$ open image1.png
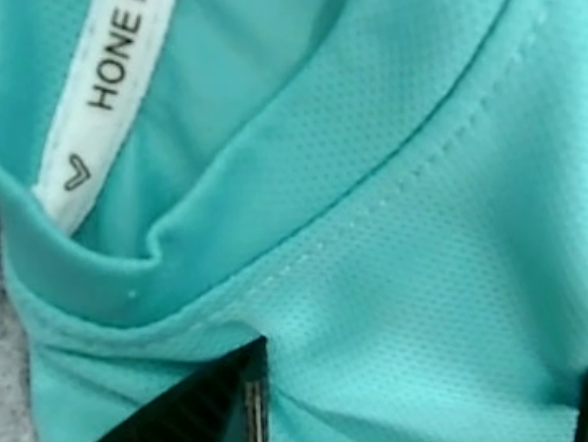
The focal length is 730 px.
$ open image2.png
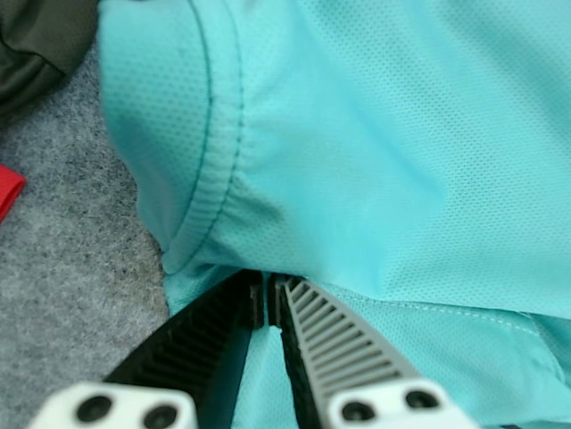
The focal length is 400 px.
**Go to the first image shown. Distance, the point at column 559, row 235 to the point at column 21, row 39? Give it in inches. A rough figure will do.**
About 3 in, straight-line.

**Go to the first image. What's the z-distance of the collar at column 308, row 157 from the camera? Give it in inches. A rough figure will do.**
4 in or so.

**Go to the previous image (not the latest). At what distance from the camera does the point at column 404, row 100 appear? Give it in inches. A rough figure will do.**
It's roughly 4 in from the lens.

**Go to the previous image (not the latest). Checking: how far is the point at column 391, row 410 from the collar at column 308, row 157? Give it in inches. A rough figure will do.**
My estimate is 2 in.

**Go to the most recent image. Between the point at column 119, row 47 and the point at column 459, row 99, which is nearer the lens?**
That's the point at column 119, row 47.

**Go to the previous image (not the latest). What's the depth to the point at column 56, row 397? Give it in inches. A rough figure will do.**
Roughly 5 in from the viewpoint.

